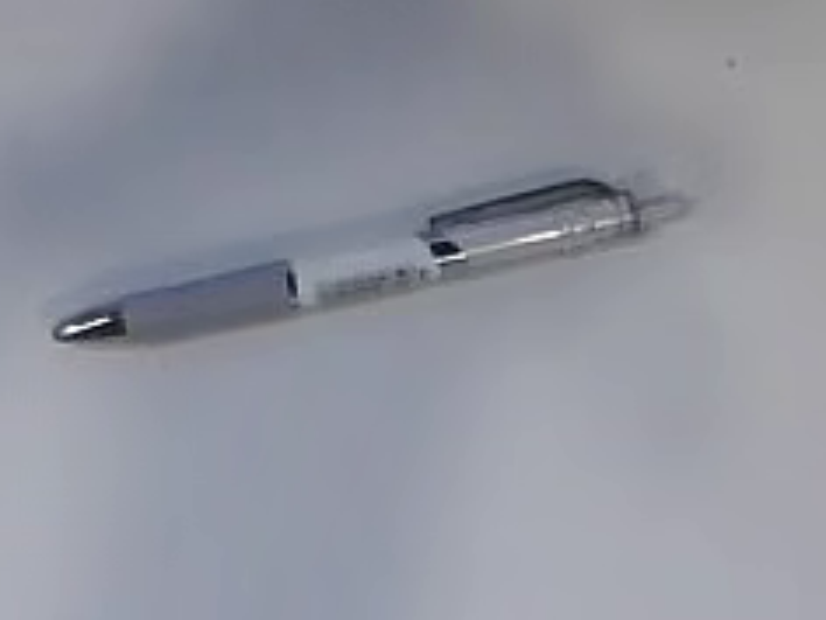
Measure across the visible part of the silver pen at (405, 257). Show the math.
True span: about 14.6 cm
Edge pixels: (62, 340), (664, 196)
Span in pixels = sqrt((664 - 62)^2 + (340 - 196)^2) = 619 px
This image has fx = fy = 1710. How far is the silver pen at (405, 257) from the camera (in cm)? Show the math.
Distance from the camera = focal length * true span / span in pixels = 1710 * 14.6 / 619 = 40.3 cm
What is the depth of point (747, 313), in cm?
41.2
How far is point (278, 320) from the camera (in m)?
0.400
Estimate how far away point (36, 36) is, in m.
0.404
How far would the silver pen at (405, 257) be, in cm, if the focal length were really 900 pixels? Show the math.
Distance from the camera = focal length * true span / span in pixels = 900 * 14.6 / 619 = 21.2 cm
